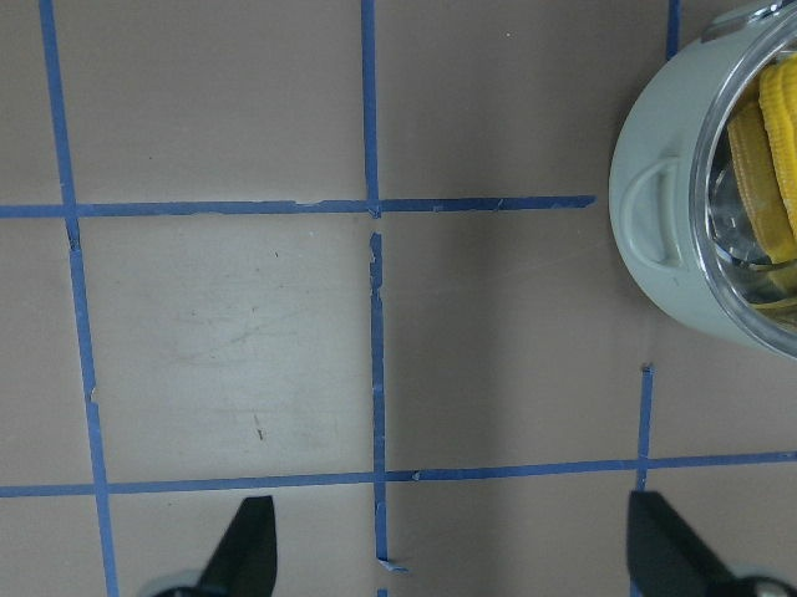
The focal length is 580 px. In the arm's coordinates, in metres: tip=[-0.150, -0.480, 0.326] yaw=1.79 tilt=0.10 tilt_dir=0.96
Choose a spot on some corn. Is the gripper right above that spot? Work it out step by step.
Corn: at (754, 171)
Where the gripper would land: (391, 300)
Offset right in the picture ~ 0.280 m
Offset up in the picture ~ 0.105 m
Picture right, in the arm's axes = (cos(yaw), sin(yaw)) = (cos(1.79), sin(1.79)) = (-0.217, 0.976)
Picture up, in the arm's axes = (-sin(yaw), cos(yaw)) = (-0.976, -0.217)
Move = offset right * picture right + offset up * picture up = 0.280 * (-0.217, 0.976) + 0.105 * (-0.976, -0.217) = (-0.163, 0.250) m
Target = tip + move = (-0.150, -0.480) + (-0.163, 0.250) = (-0.313, -0.230) m
Distance to move = sqrt((-0.163)**2 + 0.250**2) = 0.298 m
Lined up (within 0.02 m)? 0.298 >= 0.02, so no
